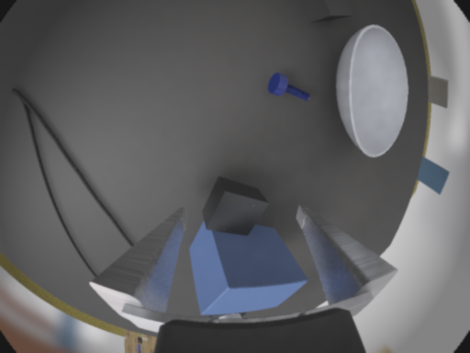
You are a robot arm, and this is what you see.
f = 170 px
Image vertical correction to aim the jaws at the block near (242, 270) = down
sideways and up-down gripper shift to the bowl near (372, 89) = right 178 millimetres / up 128 millimetres
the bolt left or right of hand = right
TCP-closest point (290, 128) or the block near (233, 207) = the block near (233, 207)
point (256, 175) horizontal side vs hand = right
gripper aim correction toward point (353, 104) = right 138 millimetres / up 100 millimetres
